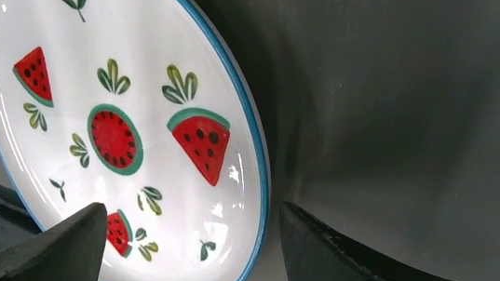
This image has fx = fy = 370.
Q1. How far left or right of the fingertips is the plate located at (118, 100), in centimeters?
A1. 3.8 cm to the left.

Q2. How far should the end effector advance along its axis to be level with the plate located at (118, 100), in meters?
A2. 0.062 m.

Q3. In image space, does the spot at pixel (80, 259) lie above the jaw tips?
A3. No.

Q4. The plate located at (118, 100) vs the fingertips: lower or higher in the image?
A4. Higher.

